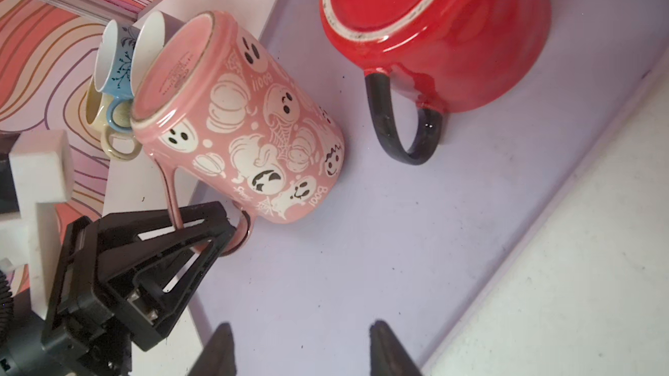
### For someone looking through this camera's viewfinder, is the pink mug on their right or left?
left

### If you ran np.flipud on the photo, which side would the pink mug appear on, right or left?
left

